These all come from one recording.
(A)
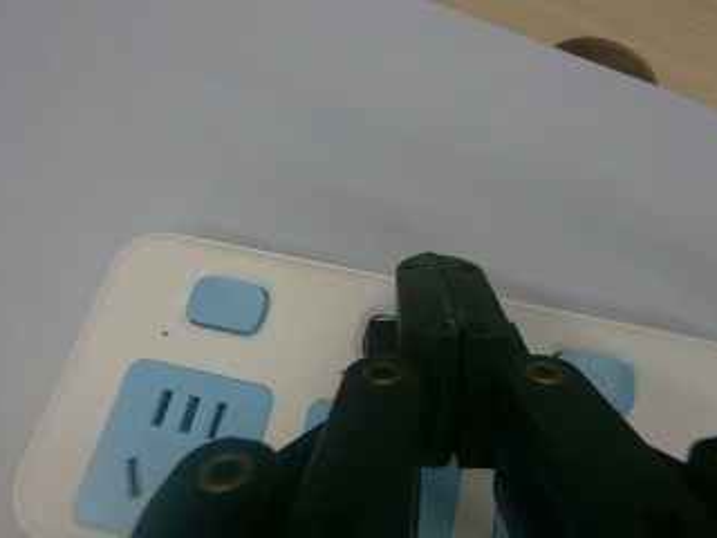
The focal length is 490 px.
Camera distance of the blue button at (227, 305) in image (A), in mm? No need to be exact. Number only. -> 114
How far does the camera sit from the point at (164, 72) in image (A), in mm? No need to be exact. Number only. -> 183
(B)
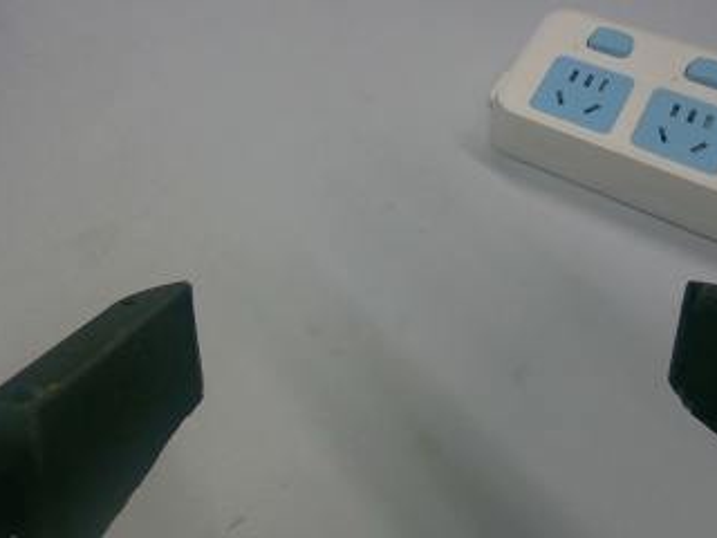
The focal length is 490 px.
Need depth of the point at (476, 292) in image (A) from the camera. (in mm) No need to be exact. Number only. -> 87
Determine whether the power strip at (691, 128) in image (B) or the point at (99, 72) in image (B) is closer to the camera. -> power strip at (691, 128) in image (B)
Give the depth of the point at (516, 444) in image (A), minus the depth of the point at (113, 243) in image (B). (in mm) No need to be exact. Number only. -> -158
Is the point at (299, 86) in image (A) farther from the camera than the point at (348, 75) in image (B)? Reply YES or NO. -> NO
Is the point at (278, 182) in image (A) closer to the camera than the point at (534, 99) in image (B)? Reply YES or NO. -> YES
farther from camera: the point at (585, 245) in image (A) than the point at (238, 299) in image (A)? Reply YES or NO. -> YES
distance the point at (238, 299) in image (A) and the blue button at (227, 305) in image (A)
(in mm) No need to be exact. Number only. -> 3
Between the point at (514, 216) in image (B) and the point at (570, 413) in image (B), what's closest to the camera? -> point at (570, 413) in image (B)
